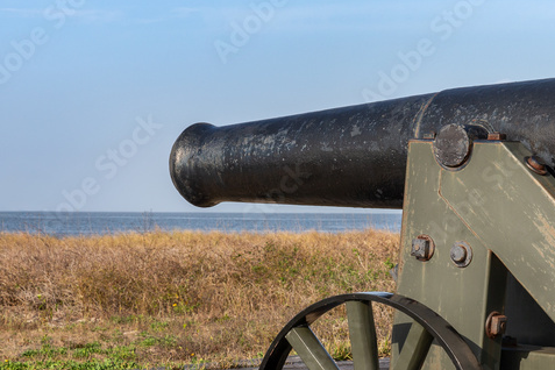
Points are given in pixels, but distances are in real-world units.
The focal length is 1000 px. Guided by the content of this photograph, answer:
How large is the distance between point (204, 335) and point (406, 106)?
644cm

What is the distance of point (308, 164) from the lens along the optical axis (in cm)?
449

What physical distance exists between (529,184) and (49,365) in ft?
18.8

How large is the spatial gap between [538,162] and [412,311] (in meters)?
0.72

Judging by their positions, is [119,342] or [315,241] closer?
[119,342]

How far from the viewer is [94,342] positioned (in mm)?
10389

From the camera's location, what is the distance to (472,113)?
3.91 m

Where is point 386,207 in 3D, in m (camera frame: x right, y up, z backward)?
(0.48, -0.10, -4.41)

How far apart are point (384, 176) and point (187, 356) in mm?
5267

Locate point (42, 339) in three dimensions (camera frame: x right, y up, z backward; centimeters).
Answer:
(-246, -162, -1064)

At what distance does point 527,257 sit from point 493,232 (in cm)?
16

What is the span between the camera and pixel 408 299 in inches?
150

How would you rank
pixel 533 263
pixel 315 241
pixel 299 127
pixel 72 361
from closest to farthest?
pixel 533 263
pixel 299 127
pixel 72 361
pixel 315 241

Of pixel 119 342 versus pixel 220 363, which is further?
pixel 119 342

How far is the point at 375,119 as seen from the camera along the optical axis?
4.28 m

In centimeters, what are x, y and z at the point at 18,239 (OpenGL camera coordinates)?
(-490, -104, -1933)

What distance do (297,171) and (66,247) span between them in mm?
11620

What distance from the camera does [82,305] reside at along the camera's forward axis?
505 inches

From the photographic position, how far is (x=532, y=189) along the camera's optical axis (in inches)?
139

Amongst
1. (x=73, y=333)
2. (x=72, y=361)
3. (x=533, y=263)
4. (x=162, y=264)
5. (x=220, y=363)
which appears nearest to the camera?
(x=533, y=263)

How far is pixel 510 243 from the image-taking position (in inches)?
142

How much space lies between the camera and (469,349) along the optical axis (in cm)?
356
